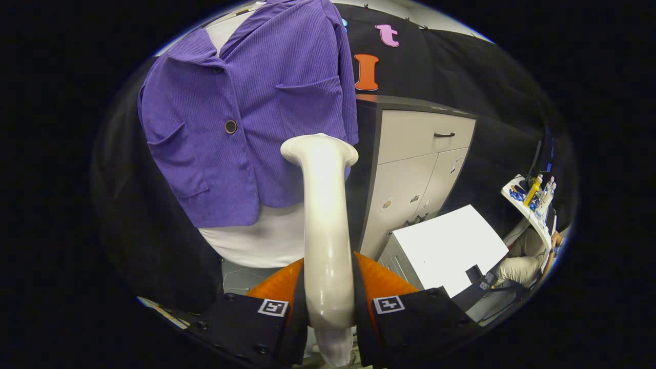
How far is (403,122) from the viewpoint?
359 millimetres

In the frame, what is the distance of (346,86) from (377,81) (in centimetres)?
95.6

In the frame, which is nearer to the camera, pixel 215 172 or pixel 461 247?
pixel 215 172

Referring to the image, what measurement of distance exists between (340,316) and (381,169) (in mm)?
418

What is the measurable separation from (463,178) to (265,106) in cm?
162.5

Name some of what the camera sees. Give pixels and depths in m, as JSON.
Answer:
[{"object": "purple jacket", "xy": [255, 117], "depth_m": 0.232}, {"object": "drawer handle", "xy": [441, 135], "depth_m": 0.418}, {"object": "chest pocket", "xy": [308, 100], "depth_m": 0.238}, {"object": "cream garment steamer", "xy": [325, 225], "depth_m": 0.123}, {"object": "dark button", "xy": [231, 126], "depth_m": 0.219}, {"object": "white mannequin torso", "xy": [266, 240], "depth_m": 0.367}]

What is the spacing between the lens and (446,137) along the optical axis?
17.96 inches

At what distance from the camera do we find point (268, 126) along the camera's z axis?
248 millimetres

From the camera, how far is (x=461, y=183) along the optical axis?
1.229m

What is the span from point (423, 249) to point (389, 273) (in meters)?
0.609

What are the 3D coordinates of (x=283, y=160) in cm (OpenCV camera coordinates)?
(-8.8, -6.3, 28.5)

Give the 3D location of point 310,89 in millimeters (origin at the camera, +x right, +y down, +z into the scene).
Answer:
(-35, -189, 225)

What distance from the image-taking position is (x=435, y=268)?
48.6 centimetres

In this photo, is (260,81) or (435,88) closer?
(260,81)

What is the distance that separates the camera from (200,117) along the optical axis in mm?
193

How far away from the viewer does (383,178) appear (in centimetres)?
46.7

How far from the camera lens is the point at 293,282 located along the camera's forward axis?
0.096 metres

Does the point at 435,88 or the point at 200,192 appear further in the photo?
the point at 435,88
